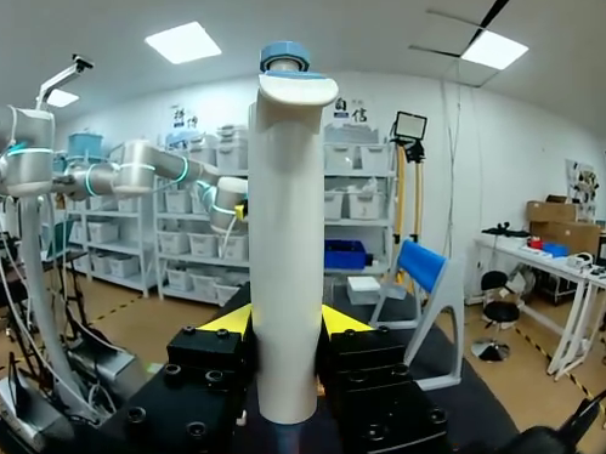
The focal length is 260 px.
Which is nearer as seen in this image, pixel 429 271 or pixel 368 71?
pixel 429 271

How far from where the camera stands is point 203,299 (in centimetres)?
237.9

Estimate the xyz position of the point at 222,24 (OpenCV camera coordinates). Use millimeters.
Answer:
(-665, -1731, 1614)

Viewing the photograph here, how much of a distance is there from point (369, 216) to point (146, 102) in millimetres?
3265

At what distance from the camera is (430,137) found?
8.248ft

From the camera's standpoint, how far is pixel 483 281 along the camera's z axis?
1.607m

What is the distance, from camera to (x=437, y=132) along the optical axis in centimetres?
249.9

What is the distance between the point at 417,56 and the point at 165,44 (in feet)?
8.267

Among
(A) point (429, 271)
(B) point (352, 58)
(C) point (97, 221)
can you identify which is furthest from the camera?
(C) point (97, 221)

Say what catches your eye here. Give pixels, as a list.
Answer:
- pipette (285, 257)

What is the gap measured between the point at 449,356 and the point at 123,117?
426.2 centimetres

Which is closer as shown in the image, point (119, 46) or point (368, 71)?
point (119, 46)

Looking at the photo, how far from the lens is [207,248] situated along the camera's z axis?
233.5 cm

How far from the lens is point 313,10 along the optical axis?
148.7 centimetres

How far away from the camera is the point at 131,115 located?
111.11 inches

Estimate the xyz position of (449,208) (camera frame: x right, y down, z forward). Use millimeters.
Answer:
(1655, -191, 2542)

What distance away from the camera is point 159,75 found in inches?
92.94

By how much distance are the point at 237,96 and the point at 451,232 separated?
2935 millimetres
